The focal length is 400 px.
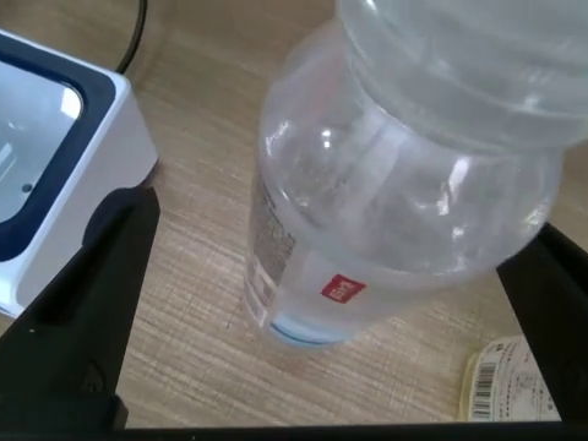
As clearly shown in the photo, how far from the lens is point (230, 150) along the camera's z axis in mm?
237

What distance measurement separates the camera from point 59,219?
153mm

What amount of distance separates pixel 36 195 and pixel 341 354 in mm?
156

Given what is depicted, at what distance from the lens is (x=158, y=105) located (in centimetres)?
24.6

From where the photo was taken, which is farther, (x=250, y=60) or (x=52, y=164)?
(x=250, y=60)

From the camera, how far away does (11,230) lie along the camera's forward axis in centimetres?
14.4

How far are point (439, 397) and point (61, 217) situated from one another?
194 millimetres

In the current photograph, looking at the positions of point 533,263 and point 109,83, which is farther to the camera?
point 109,83

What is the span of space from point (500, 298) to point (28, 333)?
0.733 ft

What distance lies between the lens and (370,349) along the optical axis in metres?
0.21

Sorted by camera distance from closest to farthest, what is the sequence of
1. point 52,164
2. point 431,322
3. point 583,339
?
point 583,339, point 52,164, point 431,322

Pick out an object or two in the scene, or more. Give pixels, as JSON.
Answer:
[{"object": "water bottle", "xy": [381, 221]}]

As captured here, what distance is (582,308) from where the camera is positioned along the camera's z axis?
0.08 m

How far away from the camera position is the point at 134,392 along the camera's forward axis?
18.6 cm

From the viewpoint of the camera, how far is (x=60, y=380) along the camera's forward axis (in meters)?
0.06

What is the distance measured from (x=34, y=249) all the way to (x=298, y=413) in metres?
0.14

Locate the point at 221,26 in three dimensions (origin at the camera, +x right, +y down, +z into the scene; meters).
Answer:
(-0.051, -0.134, 0.273)

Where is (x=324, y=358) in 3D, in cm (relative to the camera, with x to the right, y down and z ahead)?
(1.5, 7.0, 20.2)
